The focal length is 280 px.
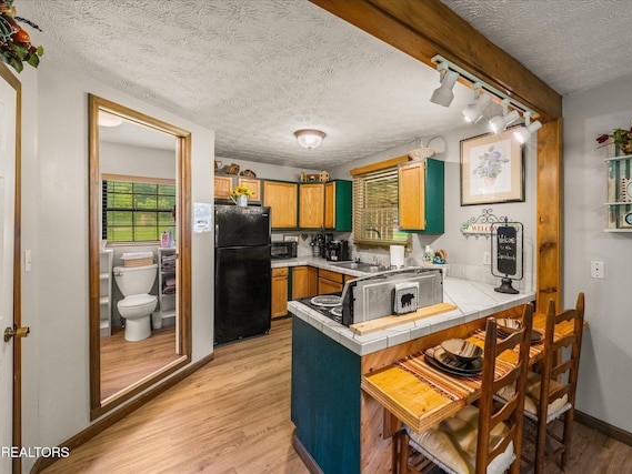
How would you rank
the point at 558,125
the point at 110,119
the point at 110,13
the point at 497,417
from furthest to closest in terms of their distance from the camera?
the point at 110,119 > the point at 558,125 > the point at 110,13 > the point at 497,417

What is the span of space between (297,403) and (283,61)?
2.14 metres

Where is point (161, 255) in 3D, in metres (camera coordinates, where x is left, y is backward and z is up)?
(2.03, -3.80, -0.25)

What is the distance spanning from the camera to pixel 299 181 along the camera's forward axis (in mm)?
4733

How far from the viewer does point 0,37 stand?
1035mm

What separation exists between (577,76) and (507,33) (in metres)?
0.83

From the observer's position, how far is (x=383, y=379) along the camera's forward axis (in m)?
1.29

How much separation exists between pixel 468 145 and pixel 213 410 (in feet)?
10.6

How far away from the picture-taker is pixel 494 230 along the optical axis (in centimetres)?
252

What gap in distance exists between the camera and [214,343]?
3280 millimetres

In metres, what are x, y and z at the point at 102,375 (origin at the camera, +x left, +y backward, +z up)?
(1.90, -2.58, -1.24)

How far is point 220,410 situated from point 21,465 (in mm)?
1063

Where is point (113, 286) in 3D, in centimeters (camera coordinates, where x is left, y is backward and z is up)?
(260, -373, -65)

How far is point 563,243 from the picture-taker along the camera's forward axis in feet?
6.91

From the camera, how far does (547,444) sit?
1.80 meters

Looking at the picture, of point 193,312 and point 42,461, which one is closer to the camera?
point 42,461

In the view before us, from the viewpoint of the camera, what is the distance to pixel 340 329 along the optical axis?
141cm

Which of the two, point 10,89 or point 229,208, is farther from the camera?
point 229,208

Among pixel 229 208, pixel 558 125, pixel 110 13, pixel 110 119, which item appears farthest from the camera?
pixel 229 208

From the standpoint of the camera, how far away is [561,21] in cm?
132

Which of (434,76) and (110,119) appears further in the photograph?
(110,119)

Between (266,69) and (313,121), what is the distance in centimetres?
94

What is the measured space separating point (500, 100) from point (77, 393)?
11.0ft
